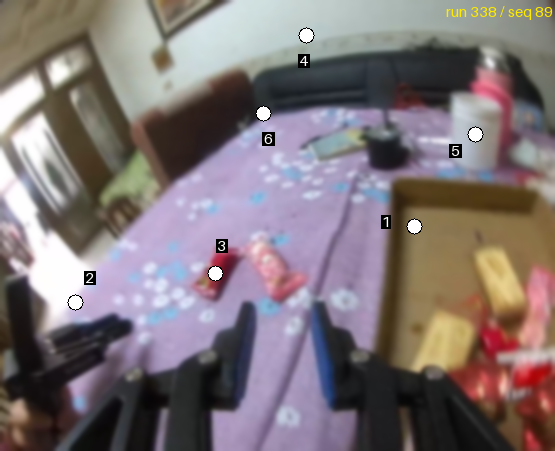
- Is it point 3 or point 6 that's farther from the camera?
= point 6
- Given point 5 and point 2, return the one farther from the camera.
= point 2
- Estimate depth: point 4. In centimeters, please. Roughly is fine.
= 132
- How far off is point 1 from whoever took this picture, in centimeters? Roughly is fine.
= 24
